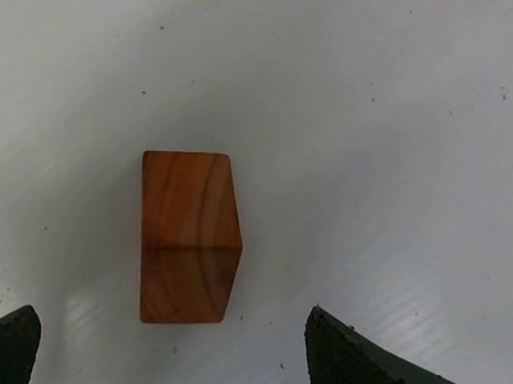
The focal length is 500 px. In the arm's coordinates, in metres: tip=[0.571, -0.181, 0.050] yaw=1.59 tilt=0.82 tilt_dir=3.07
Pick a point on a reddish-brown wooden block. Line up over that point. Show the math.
Reddish-brown wooden block: pixel (187, 236)
Where the gripper would land: (166, 306)
Offset right in the picture ≈ 0.005 m
Offset up in the picture ≈ 0.023 m
Picture right, in the arm's axes = (cos(yaw), sin(yaw)) = (cos(1.59), sin(1.59)) = (-0.019, 1.000)
Picture up, in the arm's axes = (-sin(yaw), cos(yaw)) = (-1.000, -0.019)
Move = offset right × picture right + offset up × picture up = 0.005 × (-0.019, 1.000) + 0.023 × (-1.000, -0.019) = (-0.023, 0.005) m
New position = tip + move = (0.571, -0.181) + (-0.023, 0.005) = (0.548, -0.176) m
Length of the move = √((-0.023)² + 0.005²) = 0.024 m
Already lined up (within 0.02 m)? 0.024 ≥ 0.02, so no
